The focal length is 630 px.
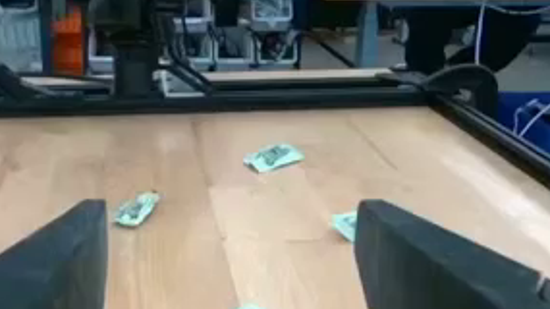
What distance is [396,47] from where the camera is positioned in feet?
9.715

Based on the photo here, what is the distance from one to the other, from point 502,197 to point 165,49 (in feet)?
1.313

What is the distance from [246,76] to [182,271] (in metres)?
0.466

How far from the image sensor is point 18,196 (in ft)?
1.716

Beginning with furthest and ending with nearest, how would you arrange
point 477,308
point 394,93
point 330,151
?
point 394,93, point 330,151, point 477,308

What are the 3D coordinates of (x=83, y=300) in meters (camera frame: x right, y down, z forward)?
(-0.027, 0.021, 0.086)

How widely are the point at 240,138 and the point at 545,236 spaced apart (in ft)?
0.989

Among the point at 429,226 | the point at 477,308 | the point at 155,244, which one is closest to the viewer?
the point at 477,308

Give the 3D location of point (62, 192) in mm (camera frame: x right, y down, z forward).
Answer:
(-188, 34, 537)

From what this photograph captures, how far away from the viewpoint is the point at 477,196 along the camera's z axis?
1.921 ft

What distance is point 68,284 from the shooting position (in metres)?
0.078

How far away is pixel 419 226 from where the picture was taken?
0.098 metres

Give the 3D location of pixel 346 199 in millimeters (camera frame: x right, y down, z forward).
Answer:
(58, 38, 559)

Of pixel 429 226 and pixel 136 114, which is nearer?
pixel 429 226

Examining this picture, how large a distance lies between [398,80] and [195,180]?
37.6 centimetres

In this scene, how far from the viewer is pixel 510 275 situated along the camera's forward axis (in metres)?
0.083

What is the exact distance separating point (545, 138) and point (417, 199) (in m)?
2.304

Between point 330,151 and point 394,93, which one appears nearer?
point 330,151

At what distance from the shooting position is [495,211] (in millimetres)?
559

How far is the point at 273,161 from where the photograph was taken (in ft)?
2.059

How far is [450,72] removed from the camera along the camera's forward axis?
0.808 m

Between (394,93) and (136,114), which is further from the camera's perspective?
(394,93)

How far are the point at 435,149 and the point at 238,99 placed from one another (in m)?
0.230
